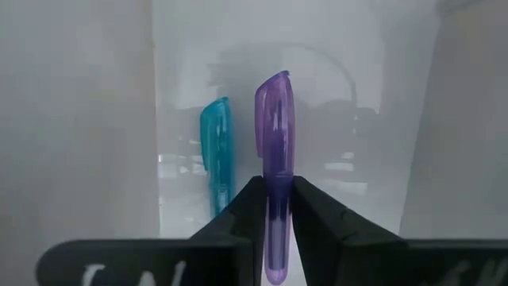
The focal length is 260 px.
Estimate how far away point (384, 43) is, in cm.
11.4
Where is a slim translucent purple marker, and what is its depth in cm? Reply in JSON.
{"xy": [274, 106], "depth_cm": 9.5}
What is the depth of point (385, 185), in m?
0.13
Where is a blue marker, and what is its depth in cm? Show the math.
Location: (216, 121)
Opposite edges: (203, 158), (233, 155)
Size in the image = √((233 − 203)² + (158 − 155)²) = 30 px
Real size ≈ 1.4 cm
Depth = focal length × real size / size in the image = 260 × 1.4 / 30 = 12.1 cm
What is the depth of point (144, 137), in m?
0.12
